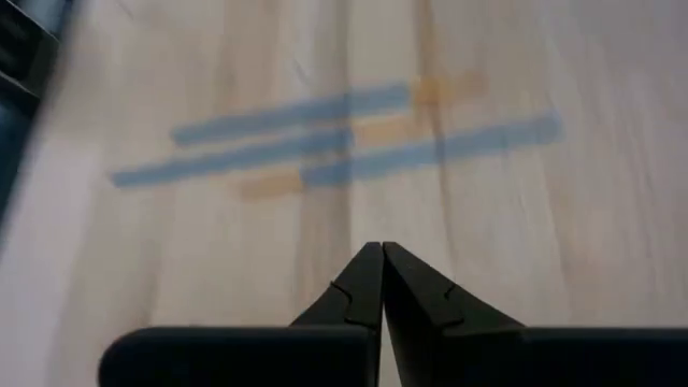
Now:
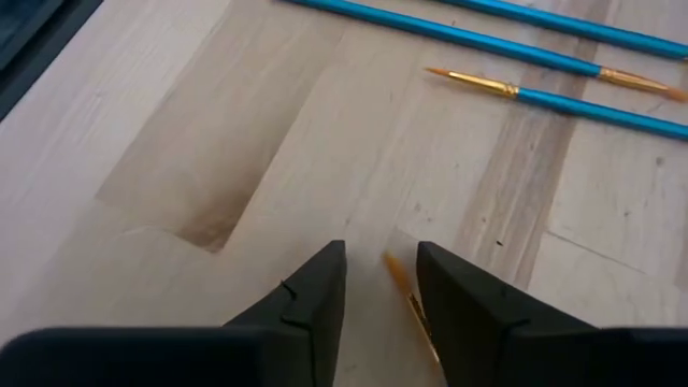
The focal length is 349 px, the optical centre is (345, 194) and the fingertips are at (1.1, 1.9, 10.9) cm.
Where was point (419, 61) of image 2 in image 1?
[232, 186]
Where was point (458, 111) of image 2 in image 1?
[269, 210]
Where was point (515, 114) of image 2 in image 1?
[307, 197]
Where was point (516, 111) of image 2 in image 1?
[307, 195]
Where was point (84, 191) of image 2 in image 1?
out of view
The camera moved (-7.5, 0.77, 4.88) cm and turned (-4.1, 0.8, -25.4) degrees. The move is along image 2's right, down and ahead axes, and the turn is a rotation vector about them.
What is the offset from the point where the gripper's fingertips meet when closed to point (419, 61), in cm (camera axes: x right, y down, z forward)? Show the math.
Same point in image 1: (232, 186)
Lens distortion: small
Corrected for the turn = (232, 186) rotated by (4.1, -0.8, 25.4) degrees = (246, 112)
Disparity in x = 246 − 419 = -173 px
Pixels from centre = 246 − 345 = -99 px
Depth = (focal length × move right − pixels from centre × move ahead) / disparity = (349 × (-7.5) − (-99) × 4.88) / (-173) = (-2617.5 − (-483.12)) / (-173) = -2134.38 / (-173) = 12.3 cm
Right of the camera = (x − centre x) × depth / focal length = (419 − 345) × 12.3 / 349 = 2.6 cm
Down from the camera = (y − centre y) × depth / focal length = (61 − 194) × 12.3 / 349 = -4.7 cm
Offset = (right, down, depth) − fingertips = (2.6, -4.7, 12.3) − (1.1, 1.9, 10.9) = (1.5, -6.6, 1.4) cm
Between the fingers? no
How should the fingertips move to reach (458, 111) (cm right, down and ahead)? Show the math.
Same point in image 1: (269, 210)
Lens distortion: small
Corrected for the turn = (269, 210) rotated by (4.1, -0.8, 25.4) degrees = (270, 150)
Disparity in x = 270 − 458 = -188 px
Pixels from centre = 270 − 345 = -75 px
Depth = (focal length × move right − pixels from centre × move ahead) / disparity = (349 × (-7.5) − (-75) × 4.88) / (-188) = (-2617.5 − (-366)) / (-188) = -2251.5 / (-188) = 12.0 cm
Right of the camera = (x − centre x) × depth / focal length = (458 − 345) × 12.0 / 349 = 3.9 cm
Down from the camera = (y − centre y) × depth / focal length = (111 − 194) × 12.0 / 349 = -2.9 cm
Offset = (right, down, depth) − fingertips = (3.9, -2.9, 12.0) − (1.1, 1.9, 10.9) = (2.8, -4.8, 1.1) cm
Between the fingers? no
